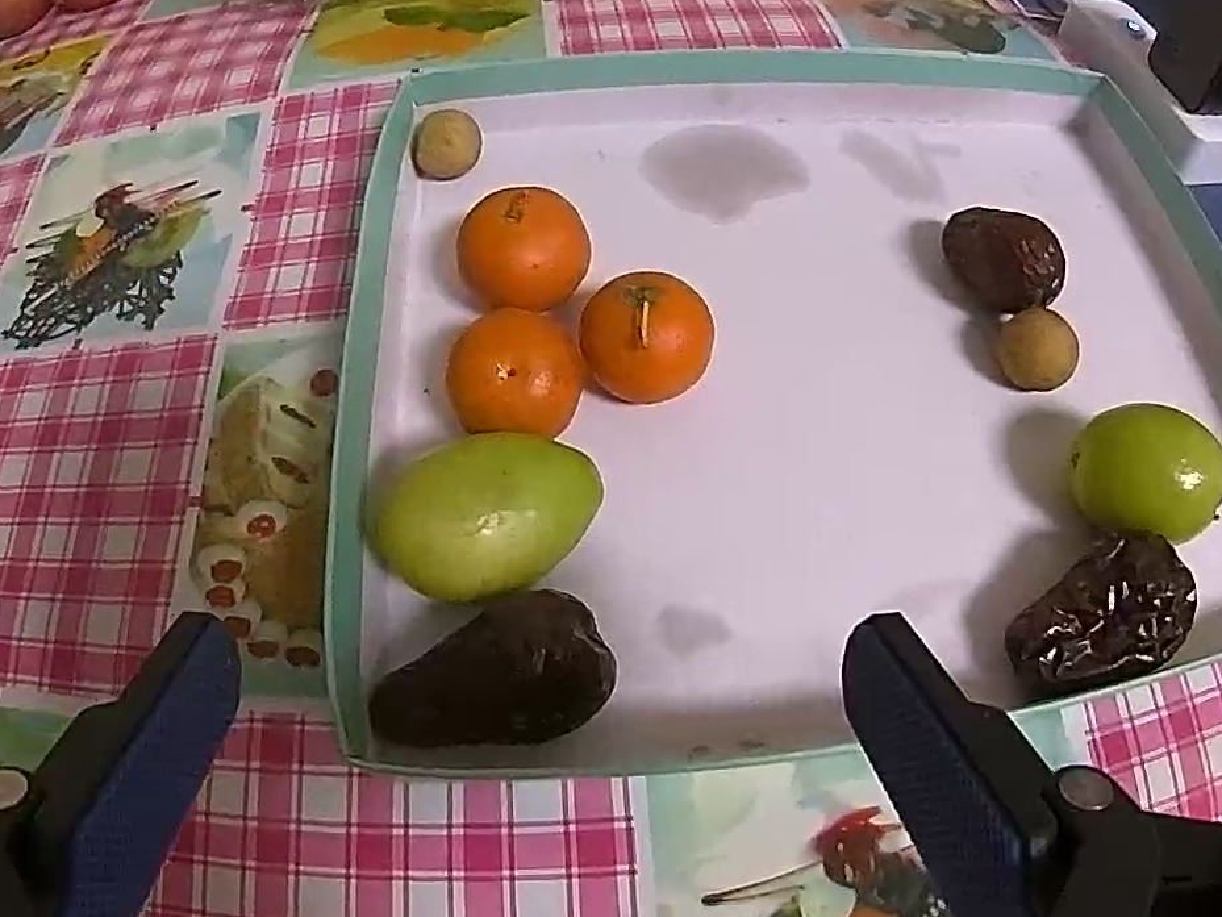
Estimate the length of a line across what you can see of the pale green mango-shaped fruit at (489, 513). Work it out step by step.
True span ≈ 5.5 cm
Edge pixels: (384, 566), (592, 462)
Span in pixels = √((592 − 384)² + (566 − 462)²) = 233 px
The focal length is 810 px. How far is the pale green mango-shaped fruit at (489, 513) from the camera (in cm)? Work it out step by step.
Distance = focal length × true span / span in pixels = 810 × 5.5 / 233 = 19.1 cm
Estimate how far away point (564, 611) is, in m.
0.170
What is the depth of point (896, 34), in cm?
31.6
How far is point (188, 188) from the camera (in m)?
0.306
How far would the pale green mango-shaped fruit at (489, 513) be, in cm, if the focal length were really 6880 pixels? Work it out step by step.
Distance = focal length × true span / span in pixels = 6880 × 5.5 / 233 = 162.4 cm
